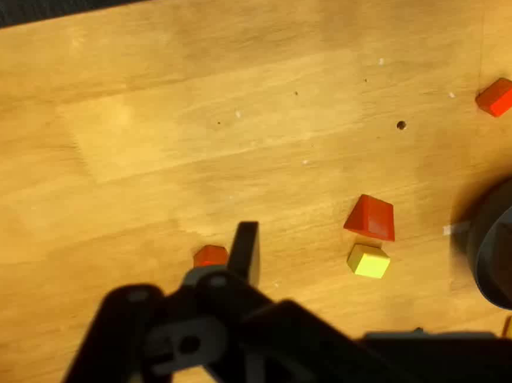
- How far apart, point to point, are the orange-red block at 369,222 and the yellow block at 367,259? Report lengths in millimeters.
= 50
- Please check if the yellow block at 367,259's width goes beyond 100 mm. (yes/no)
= No.
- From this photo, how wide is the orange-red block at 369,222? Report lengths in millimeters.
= 46
